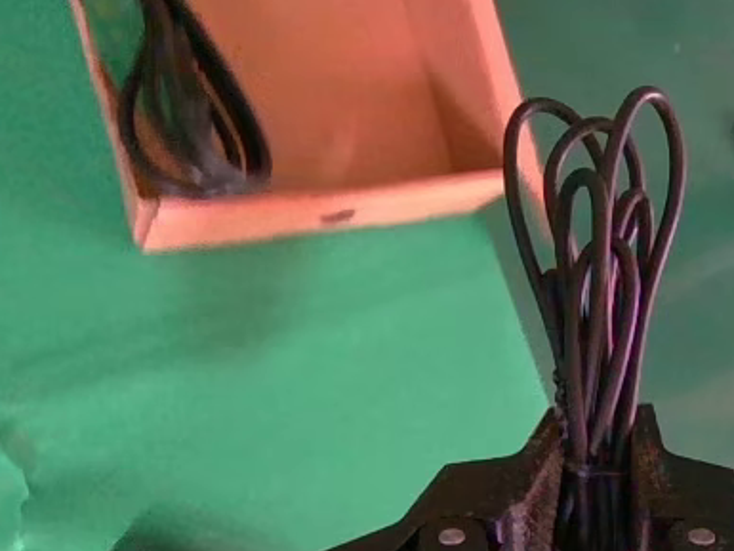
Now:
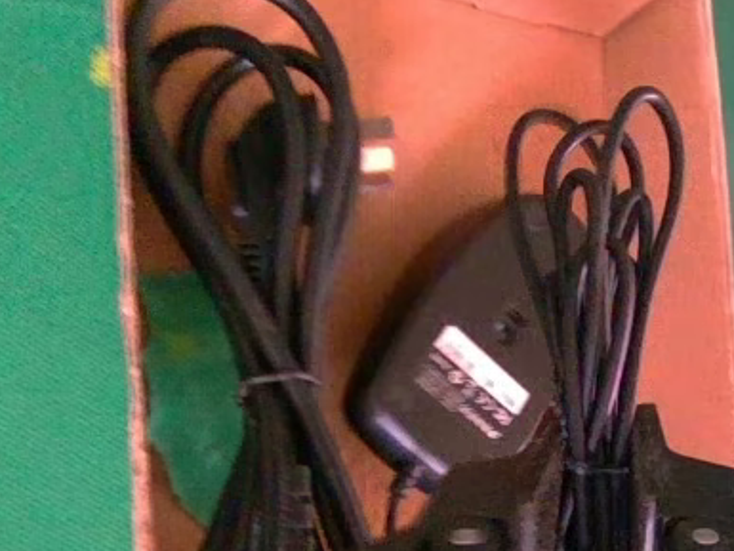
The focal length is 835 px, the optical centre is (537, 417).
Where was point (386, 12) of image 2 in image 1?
out of view
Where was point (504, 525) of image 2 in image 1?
on the gripper
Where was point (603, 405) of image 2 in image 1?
on the gripper
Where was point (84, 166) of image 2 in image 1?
out of view
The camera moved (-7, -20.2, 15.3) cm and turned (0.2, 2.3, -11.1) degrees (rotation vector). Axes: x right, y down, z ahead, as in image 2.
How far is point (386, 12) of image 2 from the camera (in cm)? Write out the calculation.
In image 1: out of view, so can't triangulate
Depth ≈ 26.8 cm
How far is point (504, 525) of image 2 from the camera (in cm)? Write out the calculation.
In image 1: it moves with the camera, so can't triangulate
Depth ≈ 11.5 cm
